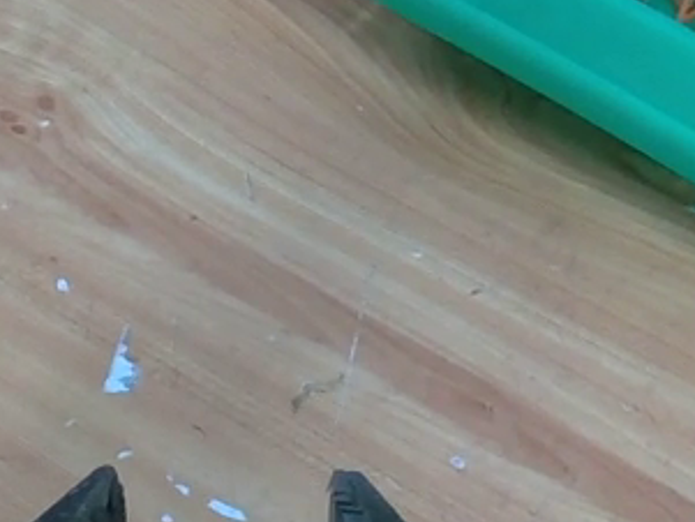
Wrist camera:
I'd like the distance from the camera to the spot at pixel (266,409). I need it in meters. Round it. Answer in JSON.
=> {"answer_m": 0.23}
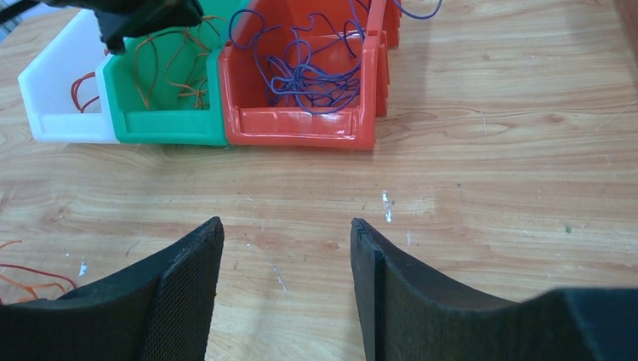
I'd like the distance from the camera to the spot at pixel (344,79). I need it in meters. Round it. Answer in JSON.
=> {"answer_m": 0.31}
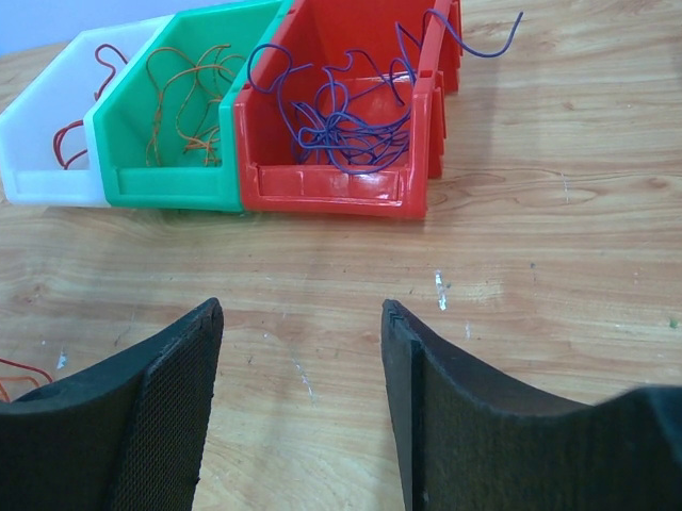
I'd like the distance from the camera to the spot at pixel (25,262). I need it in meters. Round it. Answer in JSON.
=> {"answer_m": 0.37}
